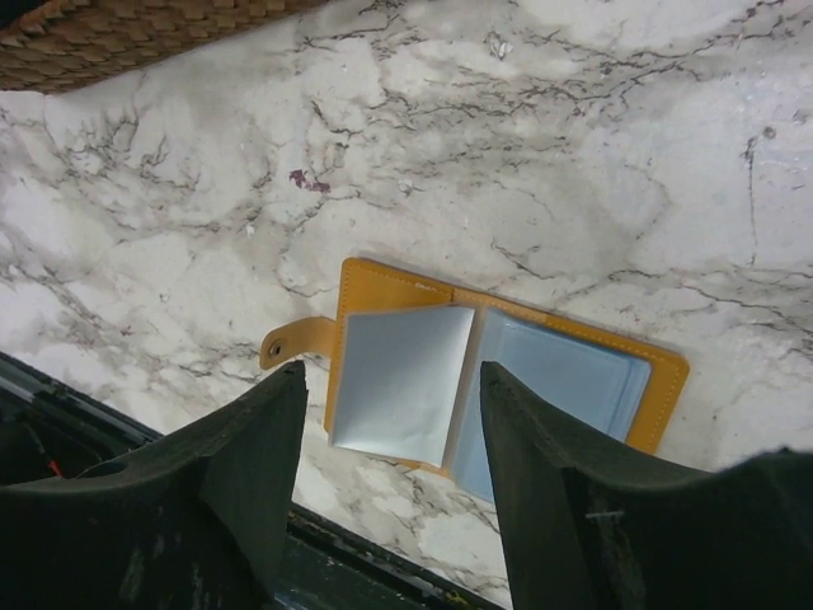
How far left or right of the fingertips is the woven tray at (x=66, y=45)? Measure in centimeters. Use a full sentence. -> Seen from the wrist camera, the woven tray at (x=66, y=45) is offset from the fingertips by 15.3 centimeters to the left.
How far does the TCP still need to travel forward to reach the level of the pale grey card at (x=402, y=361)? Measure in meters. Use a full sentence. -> The pale grey card at (x=402, y=361) lies ahead of the gripper tips, along the gripper axis, by 0.049 meters.
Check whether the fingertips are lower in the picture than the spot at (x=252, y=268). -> Yes.
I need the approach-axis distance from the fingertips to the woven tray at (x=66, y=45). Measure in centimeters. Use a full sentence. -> The forward offset of the woven tray at (x=66, y=45) from the gripper's fingertips along the approach axis is 16.1 centimeters.
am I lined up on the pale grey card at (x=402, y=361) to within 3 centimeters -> No.
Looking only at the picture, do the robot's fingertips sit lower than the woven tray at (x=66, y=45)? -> Yes.
